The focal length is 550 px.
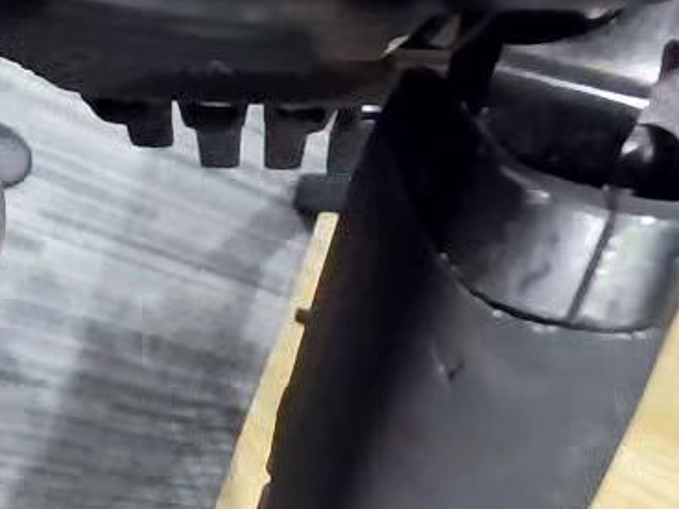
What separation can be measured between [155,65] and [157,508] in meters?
0.759

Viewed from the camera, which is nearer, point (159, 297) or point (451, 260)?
point (451, 260)

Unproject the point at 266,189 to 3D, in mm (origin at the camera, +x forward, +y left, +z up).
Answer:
(695, 94, 83)

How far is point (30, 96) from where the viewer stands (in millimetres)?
563

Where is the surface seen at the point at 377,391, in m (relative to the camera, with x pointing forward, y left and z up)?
(0.055, -0.004, -0.013)

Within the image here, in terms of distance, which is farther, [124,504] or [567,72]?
[124,504]

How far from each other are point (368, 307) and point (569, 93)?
0.089 ft

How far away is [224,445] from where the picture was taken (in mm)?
725

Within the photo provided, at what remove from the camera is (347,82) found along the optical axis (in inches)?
3.67

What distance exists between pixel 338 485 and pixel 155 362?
66.1 centimetres

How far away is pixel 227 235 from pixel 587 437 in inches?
25.61

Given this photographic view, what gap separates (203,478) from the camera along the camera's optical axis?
2.365 feet

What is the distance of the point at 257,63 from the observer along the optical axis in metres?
0.062

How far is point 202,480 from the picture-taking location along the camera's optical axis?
72.0 centimetres

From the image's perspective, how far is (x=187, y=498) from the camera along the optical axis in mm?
716

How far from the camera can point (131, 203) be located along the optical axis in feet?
2.059

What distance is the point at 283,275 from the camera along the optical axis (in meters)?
0.722

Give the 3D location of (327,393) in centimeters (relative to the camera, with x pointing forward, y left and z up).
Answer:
(6.3, 0.2, -1.6)

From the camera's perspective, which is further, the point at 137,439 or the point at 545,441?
the point at 137,439

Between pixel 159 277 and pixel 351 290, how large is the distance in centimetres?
63.6
